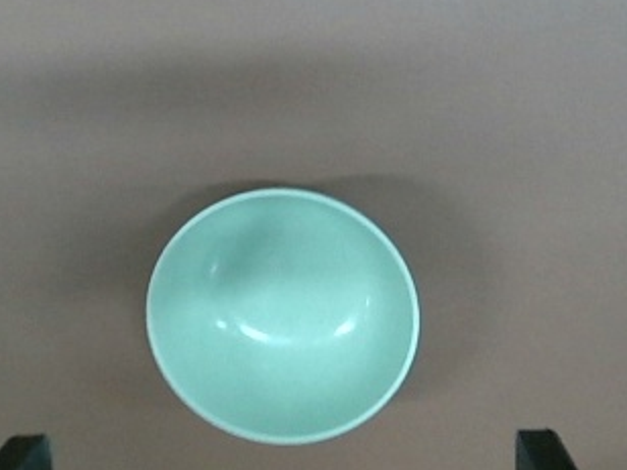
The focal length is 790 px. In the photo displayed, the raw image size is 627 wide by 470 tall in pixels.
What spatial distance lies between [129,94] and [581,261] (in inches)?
10.15

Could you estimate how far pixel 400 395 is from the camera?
460 mm

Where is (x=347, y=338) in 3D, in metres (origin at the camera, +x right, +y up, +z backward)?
(0.019, -0.056, -0.439)

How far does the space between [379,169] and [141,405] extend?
0.651ft

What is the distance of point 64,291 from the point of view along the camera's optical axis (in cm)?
45.4

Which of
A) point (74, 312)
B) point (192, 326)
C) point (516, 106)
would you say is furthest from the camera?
point (74, 312)

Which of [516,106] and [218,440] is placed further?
[218,440]

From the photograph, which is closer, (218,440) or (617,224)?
(617,224)

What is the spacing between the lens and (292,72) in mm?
403

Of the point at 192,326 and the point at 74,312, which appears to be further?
the point at 74,312

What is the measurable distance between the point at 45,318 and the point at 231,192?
0.133 meters

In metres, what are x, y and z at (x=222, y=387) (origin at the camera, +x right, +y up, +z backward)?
(-0.047, -0.079, -0.426)

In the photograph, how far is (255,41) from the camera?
39.9 centimetres

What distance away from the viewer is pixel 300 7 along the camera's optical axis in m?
0.392

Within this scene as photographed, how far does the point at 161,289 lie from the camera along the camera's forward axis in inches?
15.89

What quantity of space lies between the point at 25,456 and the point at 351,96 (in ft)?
0.961

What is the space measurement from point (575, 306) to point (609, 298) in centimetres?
1.9

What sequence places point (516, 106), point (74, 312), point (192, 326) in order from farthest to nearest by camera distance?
point (74, 312), point (192, 326), point (516, 106)

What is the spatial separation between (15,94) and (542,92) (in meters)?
0.277

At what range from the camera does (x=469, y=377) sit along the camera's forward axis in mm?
452

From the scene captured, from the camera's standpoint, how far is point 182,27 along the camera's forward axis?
15.74 inches

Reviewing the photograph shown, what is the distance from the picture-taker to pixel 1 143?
427 millimetres

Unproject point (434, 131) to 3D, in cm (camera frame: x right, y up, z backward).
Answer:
(6.3, 5.5, -40.8)
